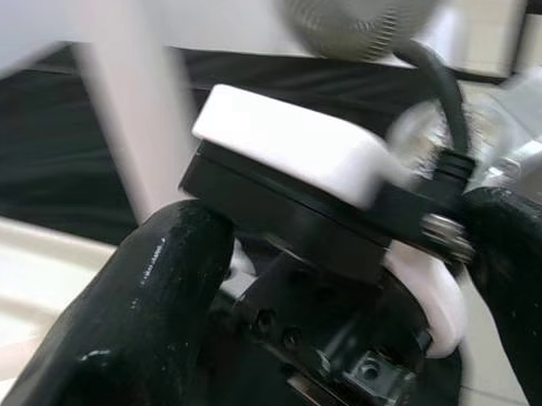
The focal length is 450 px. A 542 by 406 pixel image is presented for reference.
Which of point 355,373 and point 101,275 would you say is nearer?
point 101,275

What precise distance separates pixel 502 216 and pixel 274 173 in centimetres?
4.3

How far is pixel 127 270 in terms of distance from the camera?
68mm

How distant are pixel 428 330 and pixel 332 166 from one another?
2.79 inches

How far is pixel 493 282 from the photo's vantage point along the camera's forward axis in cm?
8.2

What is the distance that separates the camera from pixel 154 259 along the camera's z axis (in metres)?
0.070

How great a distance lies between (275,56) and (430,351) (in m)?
0.512

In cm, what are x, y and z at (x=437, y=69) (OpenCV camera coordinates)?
(4.3, -3.5, 11.4)

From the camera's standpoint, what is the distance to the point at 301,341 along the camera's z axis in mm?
117

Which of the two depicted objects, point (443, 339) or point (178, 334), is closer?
point (178, 334)

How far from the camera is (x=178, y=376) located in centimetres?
6.7

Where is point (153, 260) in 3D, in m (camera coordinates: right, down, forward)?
(-0.017, 0.009, 0.070)

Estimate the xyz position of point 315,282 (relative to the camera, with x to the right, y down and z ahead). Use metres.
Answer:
(0.013, 0.022, 0.126)

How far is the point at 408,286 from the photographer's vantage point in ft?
0.392

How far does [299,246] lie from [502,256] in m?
0.037

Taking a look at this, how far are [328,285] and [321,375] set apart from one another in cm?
2.3

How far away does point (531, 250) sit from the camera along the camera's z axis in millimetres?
71

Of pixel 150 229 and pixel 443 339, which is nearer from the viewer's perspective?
pixel 150 229

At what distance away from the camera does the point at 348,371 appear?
112 mm

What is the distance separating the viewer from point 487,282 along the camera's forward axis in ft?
0.275
